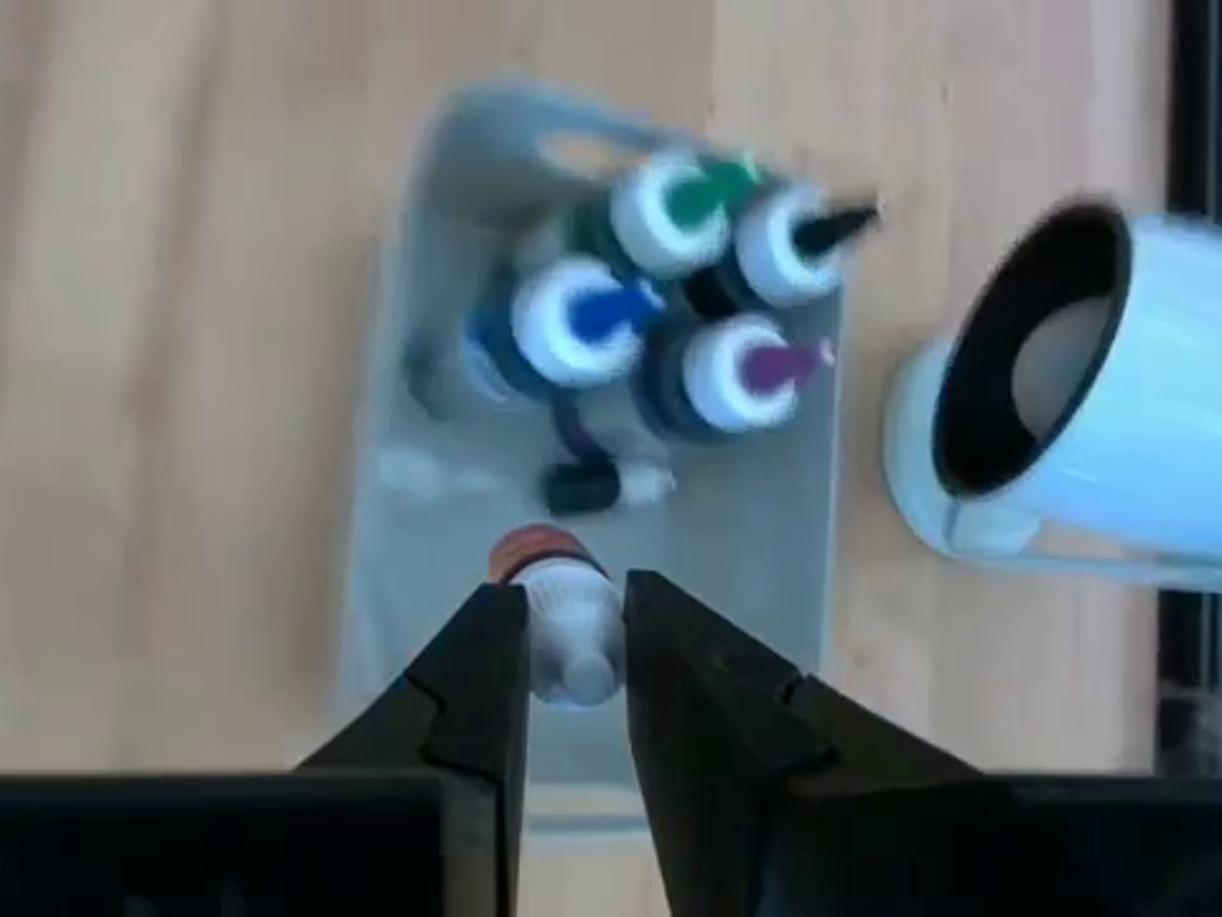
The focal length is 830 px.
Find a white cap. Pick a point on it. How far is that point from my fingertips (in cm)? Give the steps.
Where the fingertips would meet: at (572, 601), depth ≈ 10.9 cm
White cap: at (576, 365), depth ≈ 21.1 cm
Forward = object depth - fingertip depth = 21.1 - 10.9 = 10.2 cm
Right of the fingertips ≈ 1.1 cm
Down from the fingertips ≈ -4.3 cm
Total distance = sqrt(forward^2 + right^2 + down^2) = sqrt(10.2^2 + 1.1^2 + (-4.3)^2) = 11.1 cm
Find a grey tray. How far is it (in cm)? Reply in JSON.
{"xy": [734, 538], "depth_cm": 28.6}
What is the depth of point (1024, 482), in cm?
27.0
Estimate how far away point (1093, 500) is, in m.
0.264
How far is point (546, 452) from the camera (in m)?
0.306
